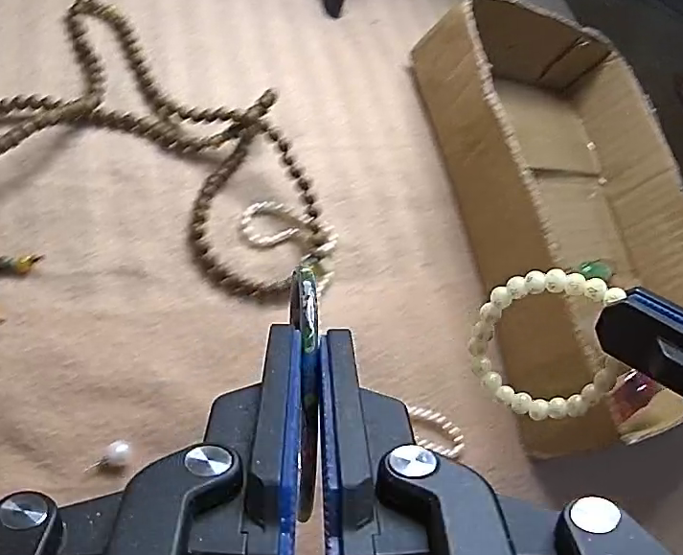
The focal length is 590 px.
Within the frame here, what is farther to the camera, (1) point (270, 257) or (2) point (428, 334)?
(2) point (428, 334)

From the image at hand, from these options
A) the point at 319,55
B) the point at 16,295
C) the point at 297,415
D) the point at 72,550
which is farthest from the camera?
the point at 319,55

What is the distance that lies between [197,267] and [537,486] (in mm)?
206

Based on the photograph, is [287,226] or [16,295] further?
[287,226]

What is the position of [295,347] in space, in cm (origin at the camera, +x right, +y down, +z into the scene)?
(-0.9, 1.4, 11.6)

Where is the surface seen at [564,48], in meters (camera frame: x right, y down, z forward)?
(0.167, -0.162, 0.388)

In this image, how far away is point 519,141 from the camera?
1.238 feet

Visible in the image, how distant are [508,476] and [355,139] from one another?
19.5 centimetres

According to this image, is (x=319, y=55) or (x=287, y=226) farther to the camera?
(x=319, y=55)

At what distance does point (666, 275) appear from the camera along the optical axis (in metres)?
0.377

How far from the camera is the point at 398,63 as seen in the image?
1.180 ft

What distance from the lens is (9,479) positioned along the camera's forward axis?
0.175 meters

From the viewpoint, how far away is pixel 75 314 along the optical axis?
20.8 cm

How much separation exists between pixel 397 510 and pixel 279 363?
0.123 feet

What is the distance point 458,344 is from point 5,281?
21.1cm

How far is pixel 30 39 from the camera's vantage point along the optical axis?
0.772ft

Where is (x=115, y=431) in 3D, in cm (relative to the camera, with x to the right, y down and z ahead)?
(-8.1, 5.9, 20.1)

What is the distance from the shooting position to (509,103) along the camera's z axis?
1.280ft

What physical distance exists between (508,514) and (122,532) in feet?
0.175

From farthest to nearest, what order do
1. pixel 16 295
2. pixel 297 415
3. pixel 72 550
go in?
1. pixel 16 295
2. pixel 297 415
3. pixel 72 550

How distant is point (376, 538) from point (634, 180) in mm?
395

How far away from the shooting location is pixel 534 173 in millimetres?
372

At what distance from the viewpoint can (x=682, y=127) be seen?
4.760ft
